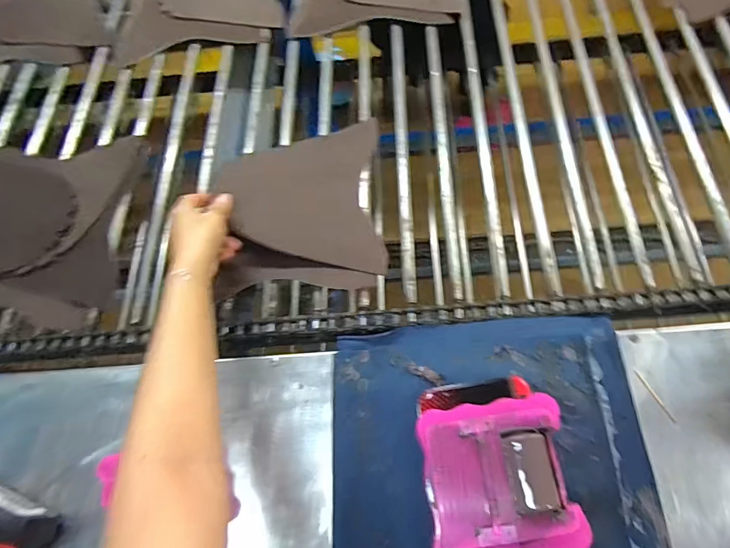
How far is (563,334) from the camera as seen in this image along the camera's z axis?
0.467 metres

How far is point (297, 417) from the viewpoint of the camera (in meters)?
0.477

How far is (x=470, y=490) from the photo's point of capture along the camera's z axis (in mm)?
305

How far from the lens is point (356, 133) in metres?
0.681

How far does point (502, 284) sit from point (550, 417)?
0.234 m

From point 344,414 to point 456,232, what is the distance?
0.269 meters

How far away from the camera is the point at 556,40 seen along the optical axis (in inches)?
27.18

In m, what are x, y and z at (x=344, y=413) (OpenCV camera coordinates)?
(-0.018, 0.146, 0.465)

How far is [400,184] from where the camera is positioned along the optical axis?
617 mm

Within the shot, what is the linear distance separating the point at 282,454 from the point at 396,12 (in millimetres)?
713

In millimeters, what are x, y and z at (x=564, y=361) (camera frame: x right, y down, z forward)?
(215, 94, 450)

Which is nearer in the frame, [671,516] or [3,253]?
[671,516]

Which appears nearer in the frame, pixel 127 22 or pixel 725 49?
pixel 725 49

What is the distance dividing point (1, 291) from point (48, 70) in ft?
1.404

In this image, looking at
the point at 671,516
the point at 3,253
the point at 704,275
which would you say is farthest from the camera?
the point at 3,253

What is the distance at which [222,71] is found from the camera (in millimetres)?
766

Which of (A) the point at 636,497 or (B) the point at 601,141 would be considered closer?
(A) the point at 636,497

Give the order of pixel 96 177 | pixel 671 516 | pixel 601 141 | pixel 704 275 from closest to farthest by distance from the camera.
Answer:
pixel 671 516 < pixel 704 275 < pixel 601 141 < pixel 96 177

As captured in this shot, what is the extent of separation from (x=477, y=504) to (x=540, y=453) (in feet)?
0.193

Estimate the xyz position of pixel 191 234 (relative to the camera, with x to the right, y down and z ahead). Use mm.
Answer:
(-179, -40, 497)

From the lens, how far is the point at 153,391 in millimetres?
376

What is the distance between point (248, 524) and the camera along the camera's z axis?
0.455m

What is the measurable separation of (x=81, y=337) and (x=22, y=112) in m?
0.451
